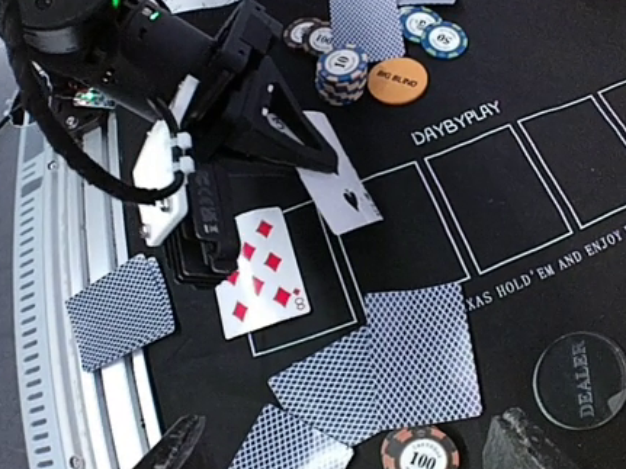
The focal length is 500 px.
Does point x=472, y=2 lie beyond 900 mm of the camera? Write 1 for yes and 0 for no.
0
Which has the larger distance to the camera, point x=501, y=51 or point x=222, y=217?
Point x=501, y=51
dist point x=472, y=2 to point x=190, y=172 in millimetres? No need to be exact.
330 mm
need distance point x=501, y=51 to point x=532, y=357
(in millimetres) No need to be exact.
246 mm
Distance between point x=222, y=217 and point x=484, y=15 please
(in millimetres) No need to be exact.
320 mm
what's the gap in depth from point x=532, y=357 to point x=558, y=92
(in millimetres) No need to be exact.
68 mm
